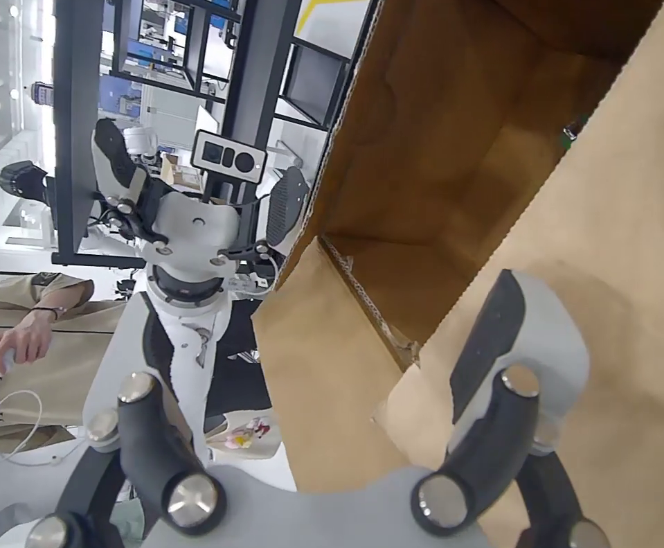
Q: the camera and point 464,246 more than 200 millimeters apart?
A: yes
Q: Judging by depth only, is point 521,436 nearer to the viewer than point 537,121?
A: yes
Q: Estimate the true distance between point 24,377 and point 300,274. Measure in millimeters.
A: ~805 millimeters
Q: how far away is point 453,52 from the camera in this shot
Measure in millimeters.
A: ~258 millimeters
